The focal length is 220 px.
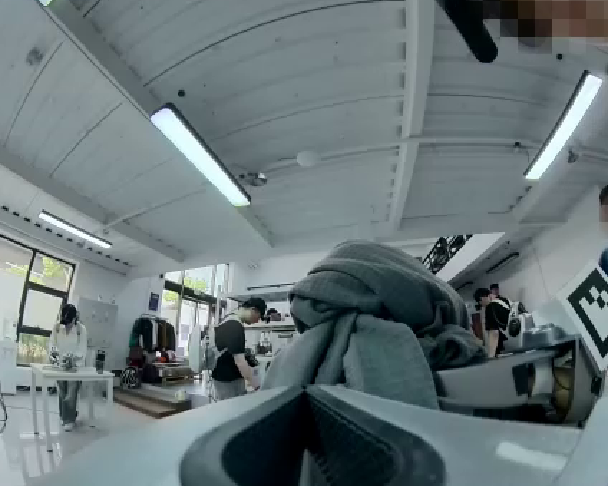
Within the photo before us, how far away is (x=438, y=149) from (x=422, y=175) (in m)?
0.399

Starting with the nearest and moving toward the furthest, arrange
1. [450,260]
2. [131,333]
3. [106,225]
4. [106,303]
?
[106,225], [106,303], [131,333], [450,260]

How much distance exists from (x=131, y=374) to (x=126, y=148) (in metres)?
3.927

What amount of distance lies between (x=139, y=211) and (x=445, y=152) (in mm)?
3832

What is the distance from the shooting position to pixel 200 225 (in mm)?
3211

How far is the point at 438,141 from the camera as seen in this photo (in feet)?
5.765

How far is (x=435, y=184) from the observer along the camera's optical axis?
2.462m

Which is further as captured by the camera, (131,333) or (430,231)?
(131,333)

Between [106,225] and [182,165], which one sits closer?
[182,165]

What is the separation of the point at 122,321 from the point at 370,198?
5633 millimetres

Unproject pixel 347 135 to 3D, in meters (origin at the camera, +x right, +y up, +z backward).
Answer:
(0.399, 1.002, -1.930)

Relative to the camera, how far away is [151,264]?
4272 millimetres

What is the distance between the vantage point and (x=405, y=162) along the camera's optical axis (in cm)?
200.4

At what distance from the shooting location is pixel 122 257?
4032mm

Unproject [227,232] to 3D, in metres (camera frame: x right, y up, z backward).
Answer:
(-1.249, 0.183, -3.447)

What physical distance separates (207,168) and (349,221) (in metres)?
2.156

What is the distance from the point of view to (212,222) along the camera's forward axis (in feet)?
10.349

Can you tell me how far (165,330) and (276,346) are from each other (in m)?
4.003

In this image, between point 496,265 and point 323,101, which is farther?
point 496,265

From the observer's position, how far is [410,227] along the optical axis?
124.42 inches

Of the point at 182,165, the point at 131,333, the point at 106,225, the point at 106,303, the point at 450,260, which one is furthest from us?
the point at 450,260

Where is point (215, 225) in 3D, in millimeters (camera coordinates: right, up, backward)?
(-1359, 289, -3239)

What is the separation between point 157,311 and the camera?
482.7 centimetres
